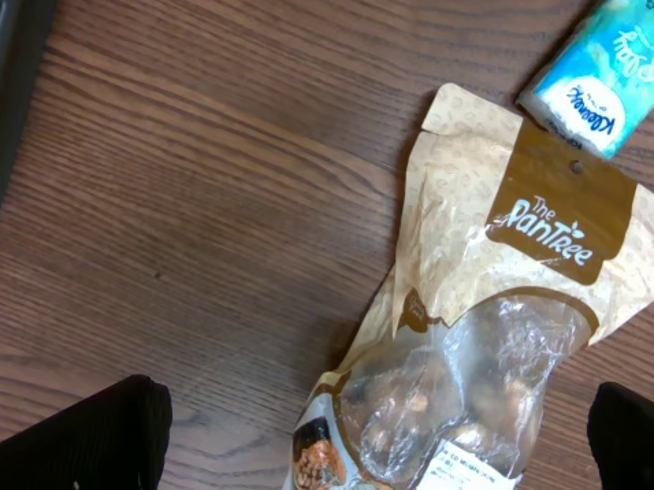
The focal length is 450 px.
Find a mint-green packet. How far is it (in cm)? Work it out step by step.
Location: (630, 54)
Edge pixels: (574, 37), (653, 106)
Size in pixels = √((653 - 574)² + (106 - 37)²) = 105 px
True size ≈ 5.1 cm
Distance from the camera = focal length · true size / size in pixels = 450 · 5.1 / 105 = 21.9 cm
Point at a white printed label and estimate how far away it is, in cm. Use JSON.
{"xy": [450, 470], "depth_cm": 21.5}
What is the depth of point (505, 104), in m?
0.24
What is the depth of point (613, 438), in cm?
8.7
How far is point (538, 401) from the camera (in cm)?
21.8
